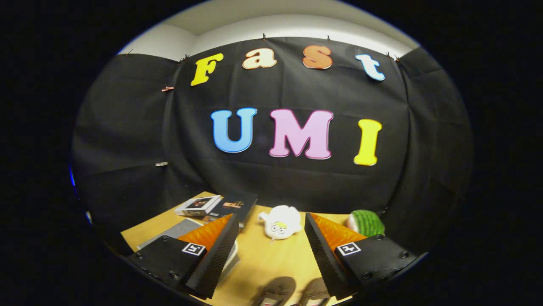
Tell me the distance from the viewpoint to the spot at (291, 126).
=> About 30.3in
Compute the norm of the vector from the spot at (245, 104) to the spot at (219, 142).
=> About 12.9in
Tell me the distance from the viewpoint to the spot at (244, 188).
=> About 35.3in
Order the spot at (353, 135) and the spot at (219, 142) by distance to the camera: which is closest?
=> The spot at (353, 135)
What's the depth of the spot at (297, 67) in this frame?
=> About 27.3in
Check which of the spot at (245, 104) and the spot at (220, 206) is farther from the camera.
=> The spot at (245, 104)
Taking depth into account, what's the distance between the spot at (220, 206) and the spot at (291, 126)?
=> About 23.7in
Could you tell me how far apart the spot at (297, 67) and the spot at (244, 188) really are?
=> About 38.3in
